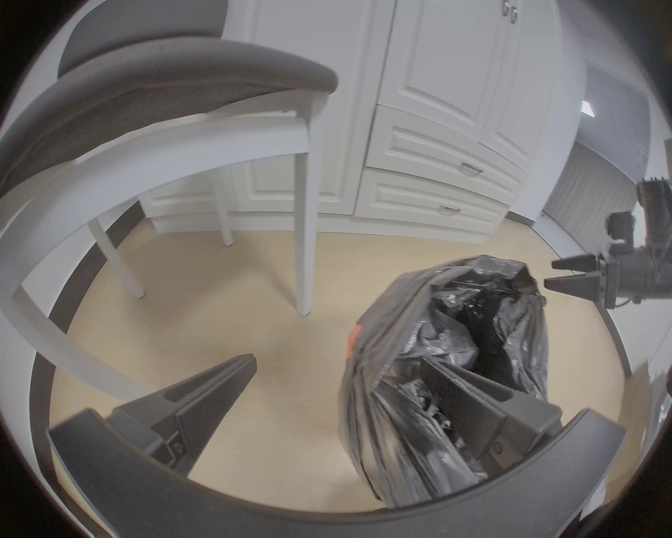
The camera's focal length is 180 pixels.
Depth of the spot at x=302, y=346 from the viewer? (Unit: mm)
371 mm

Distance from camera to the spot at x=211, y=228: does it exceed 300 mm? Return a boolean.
True

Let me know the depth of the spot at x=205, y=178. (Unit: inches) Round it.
18 in

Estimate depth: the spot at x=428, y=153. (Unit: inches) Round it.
19 in

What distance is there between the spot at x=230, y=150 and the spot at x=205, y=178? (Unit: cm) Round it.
50 cm

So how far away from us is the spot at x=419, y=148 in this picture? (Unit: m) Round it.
0.46 m

